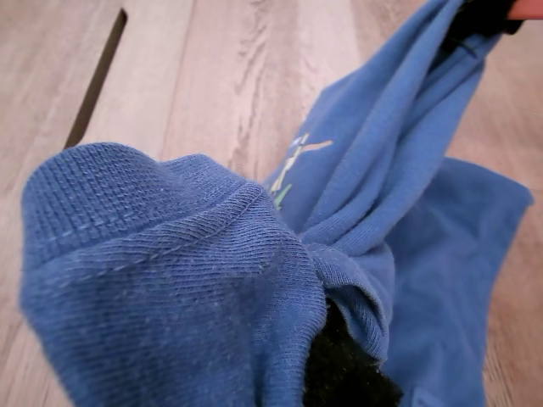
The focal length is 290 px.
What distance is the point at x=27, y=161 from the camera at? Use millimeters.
247mm

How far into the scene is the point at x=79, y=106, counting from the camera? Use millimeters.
276mm

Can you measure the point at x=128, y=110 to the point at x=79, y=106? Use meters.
0.045m

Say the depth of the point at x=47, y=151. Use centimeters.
25.3cm

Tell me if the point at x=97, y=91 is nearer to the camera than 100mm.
no

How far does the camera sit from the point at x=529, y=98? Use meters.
0.319m

